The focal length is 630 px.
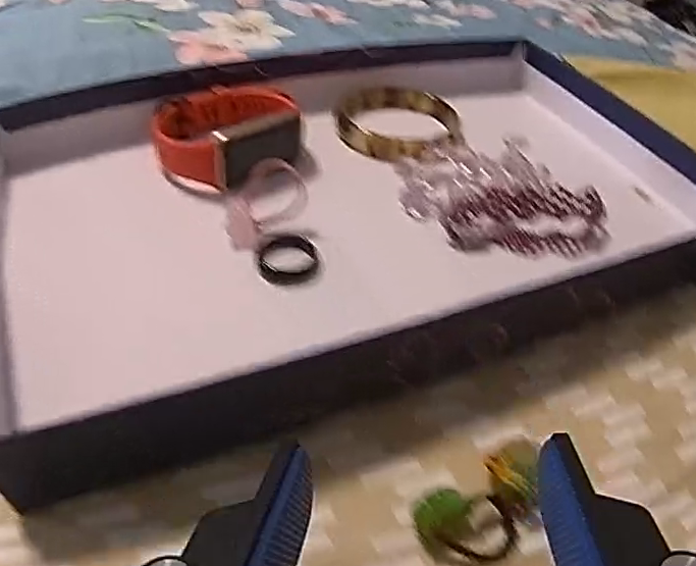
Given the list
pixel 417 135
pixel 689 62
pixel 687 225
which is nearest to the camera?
pixel 687 225

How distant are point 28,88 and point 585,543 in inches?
19.82

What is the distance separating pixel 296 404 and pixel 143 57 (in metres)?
0.417

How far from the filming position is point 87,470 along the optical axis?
14.5 cm

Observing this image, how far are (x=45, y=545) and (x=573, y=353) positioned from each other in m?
0.173

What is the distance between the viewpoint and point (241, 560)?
0.274ft

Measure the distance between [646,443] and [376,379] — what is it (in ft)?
0.284

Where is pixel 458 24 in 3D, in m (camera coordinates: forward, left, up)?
(0.696, -0.125, 0.308)

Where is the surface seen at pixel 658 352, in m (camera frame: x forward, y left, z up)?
(0.203, -0.110, -0.025)

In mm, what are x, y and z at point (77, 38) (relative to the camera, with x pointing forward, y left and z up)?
(493, 245, 215)

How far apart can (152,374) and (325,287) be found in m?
0.067

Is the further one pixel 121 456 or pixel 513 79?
pixel 513 79

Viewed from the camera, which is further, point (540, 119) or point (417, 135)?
point (540, 119)

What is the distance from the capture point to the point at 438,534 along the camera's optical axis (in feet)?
0.470

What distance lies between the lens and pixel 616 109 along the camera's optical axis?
0.977ft

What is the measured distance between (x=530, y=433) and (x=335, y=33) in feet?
1.699

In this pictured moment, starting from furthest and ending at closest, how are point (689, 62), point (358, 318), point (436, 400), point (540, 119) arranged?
point (689, 62)
point (540, 119)
point (358, 318)
point (436, 400)

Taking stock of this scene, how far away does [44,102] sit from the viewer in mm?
258

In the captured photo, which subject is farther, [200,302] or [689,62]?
[689,62]

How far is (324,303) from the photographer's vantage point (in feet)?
0.692

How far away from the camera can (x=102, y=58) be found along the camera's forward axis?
47.5cm

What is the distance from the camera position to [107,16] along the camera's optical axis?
0.529 meters

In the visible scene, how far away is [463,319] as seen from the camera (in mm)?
171
